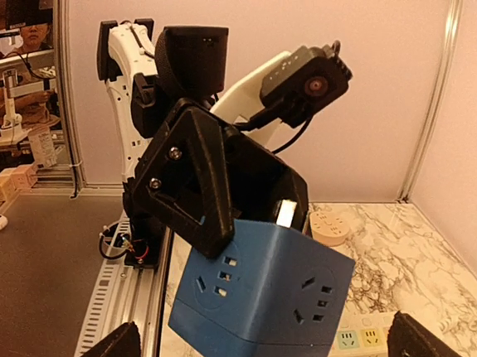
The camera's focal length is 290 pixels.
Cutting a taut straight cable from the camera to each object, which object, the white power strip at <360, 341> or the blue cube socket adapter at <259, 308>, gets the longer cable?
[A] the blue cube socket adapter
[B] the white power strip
[B]

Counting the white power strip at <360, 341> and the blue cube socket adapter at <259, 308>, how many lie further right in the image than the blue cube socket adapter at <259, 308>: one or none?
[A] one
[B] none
[A]

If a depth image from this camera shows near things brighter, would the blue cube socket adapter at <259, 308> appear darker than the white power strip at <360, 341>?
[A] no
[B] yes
[A]

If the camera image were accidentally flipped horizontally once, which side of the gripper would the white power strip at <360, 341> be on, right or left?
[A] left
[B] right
[A]

